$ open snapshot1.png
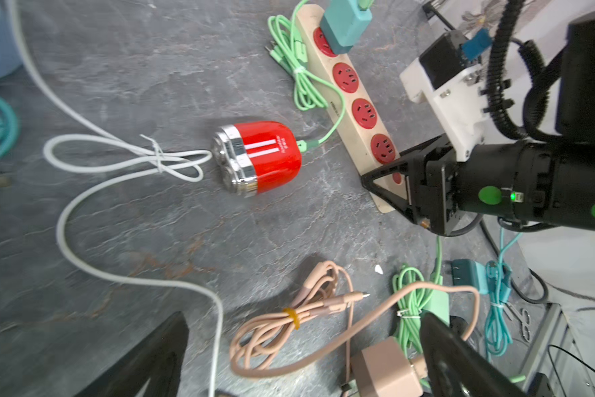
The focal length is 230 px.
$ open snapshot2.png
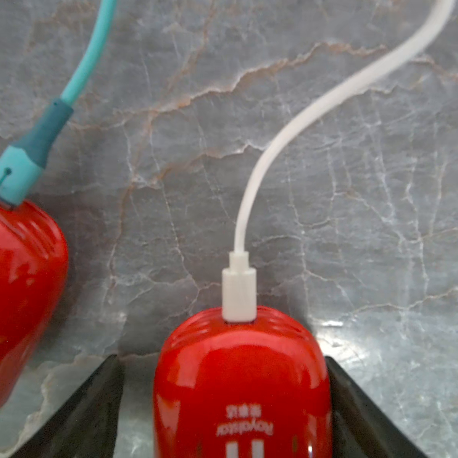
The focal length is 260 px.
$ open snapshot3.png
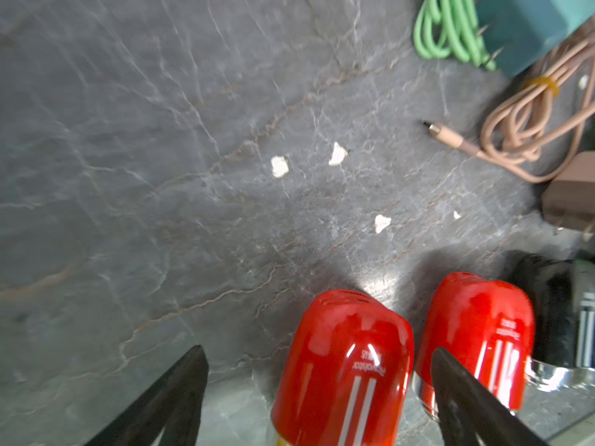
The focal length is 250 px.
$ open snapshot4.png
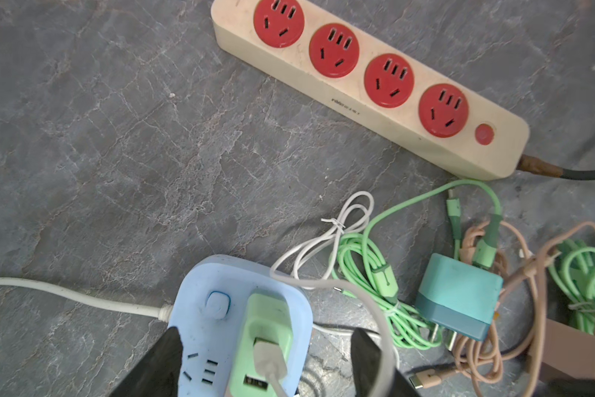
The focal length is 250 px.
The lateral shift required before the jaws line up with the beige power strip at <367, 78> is 7.2 centimeters to the right.
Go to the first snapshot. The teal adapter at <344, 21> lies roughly 26.0 centimeters from the fingertips.
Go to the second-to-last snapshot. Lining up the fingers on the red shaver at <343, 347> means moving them 0.9 centimeters to the right and 0.6 centimeters up.
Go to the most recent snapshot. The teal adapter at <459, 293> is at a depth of 17.0 centimeters.
